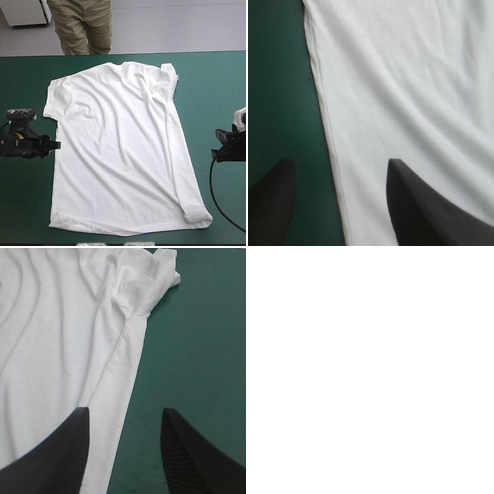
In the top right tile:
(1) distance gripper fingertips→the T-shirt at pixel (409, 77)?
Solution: 5.8 inches.
